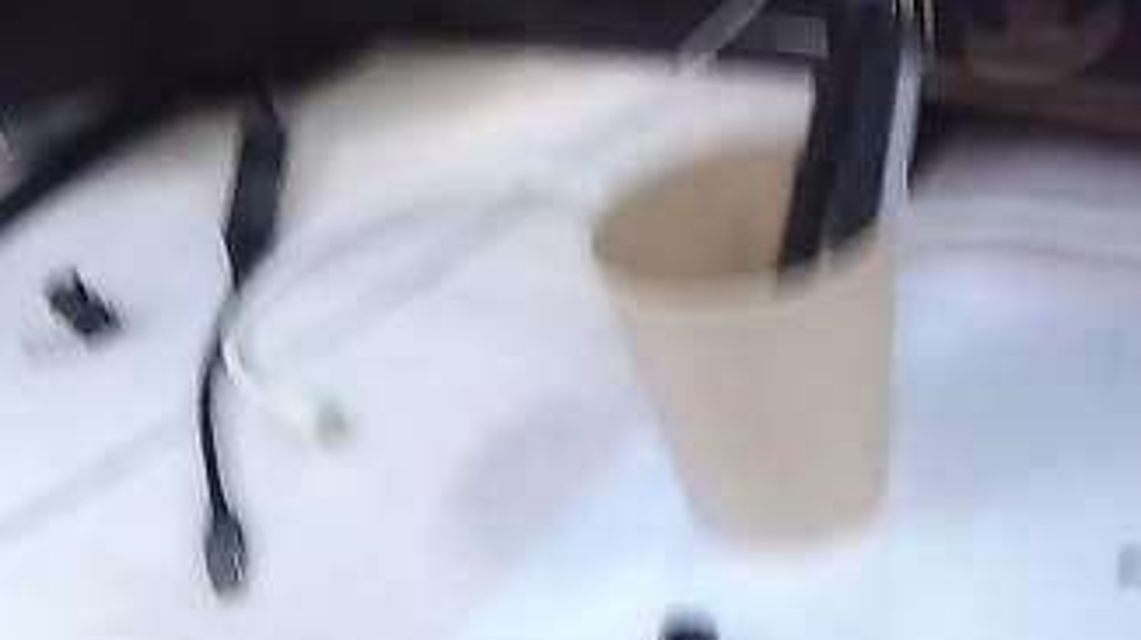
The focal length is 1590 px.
What size is the beige paper cup along its longest edge? 102 mm.
Give me the range from the camera to the beige paper cup. 368 mm.
Does the beige paper cup fit in 90 mm of space side to side? Yes.
